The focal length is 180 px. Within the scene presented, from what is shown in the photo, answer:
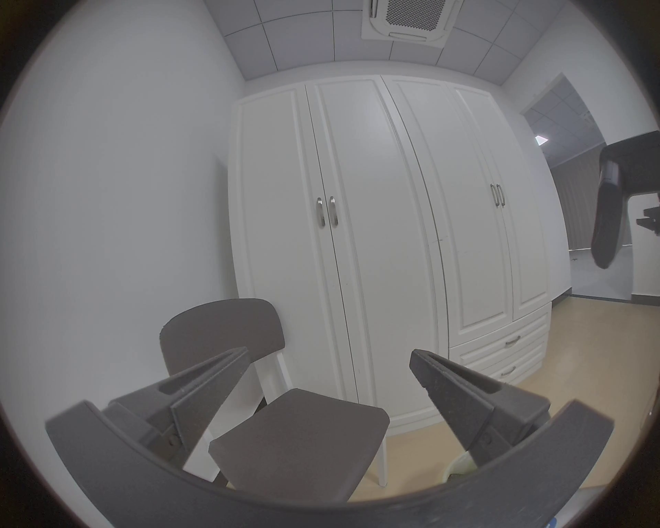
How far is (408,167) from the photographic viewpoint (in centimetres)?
61.5

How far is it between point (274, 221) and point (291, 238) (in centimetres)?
9.3

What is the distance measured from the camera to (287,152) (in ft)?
2.10

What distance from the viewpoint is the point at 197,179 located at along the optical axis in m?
0.68

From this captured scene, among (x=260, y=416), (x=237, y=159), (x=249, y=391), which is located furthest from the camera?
(x=249, y=391)

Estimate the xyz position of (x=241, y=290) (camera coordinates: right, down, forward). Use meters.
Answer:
(-0.338, 0.100, 0.638)

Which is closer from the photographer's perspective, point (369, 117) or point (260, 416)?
point (260, 416)

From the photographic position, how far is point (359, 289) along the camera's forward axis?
623mm

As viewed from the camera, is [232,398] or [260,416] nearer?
[260,416]

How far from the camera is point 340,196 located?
0.63 meters

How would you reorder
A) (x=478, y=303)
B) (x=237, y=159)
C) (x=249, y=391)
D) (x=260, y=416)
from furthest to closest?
(x=249, y=391)
(x=237, y=159)
(x=478, y=303)
(x=260, y=416)

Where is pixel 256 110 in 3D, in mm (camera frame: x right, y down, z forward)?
(-352, -744, 649)

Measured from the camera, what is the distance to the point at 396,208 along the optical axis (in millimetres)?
617

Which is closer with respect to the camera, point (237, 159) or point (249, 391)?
point (237, 159)

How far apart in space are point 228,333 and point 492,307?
3.305ft

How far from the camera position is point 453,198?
1.987 ft

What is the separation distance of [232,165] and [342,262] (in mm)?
630

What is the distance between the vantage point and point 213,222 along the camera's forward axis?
80.1cm

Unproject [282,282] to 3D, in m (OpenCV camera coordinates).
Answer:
(-0.175, 0.064, 0.636)

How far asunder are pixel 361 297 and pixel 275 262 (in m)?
0.34

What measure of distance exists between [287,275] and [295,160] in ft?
1.49

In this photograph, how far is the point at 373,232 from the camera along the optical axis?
24.45 inches

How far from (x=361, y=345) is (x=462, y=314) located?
0.43 meters
